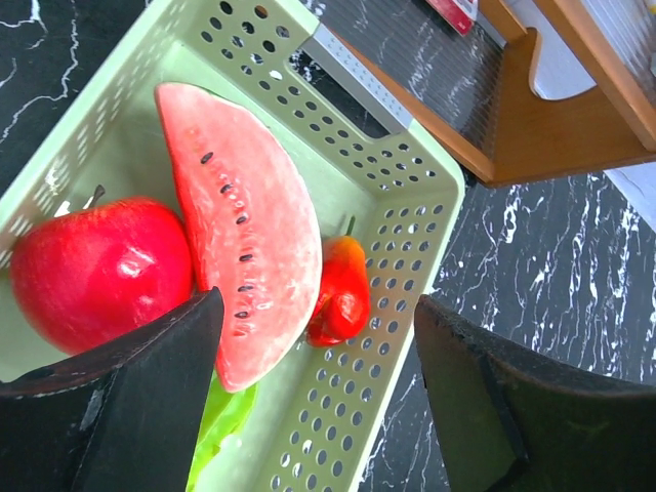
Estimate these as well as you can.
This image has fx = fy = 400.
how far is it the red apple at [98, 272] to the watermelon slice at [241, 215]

7.0 cm

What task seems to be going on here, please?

Possibly picking or placing pretend produce

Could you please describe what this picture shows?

A gripper's two dark fingers reach over a light green perforated basket holding a toy-like watermelon slice, a red apple, a red pepper and something leafy green, on a black marbled surface beside a wooden rack.

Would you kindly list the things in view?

Green basket, watermelon slice, red apple, red pepper, bright green item, wooden rack, gripper fingers, black marbled surface

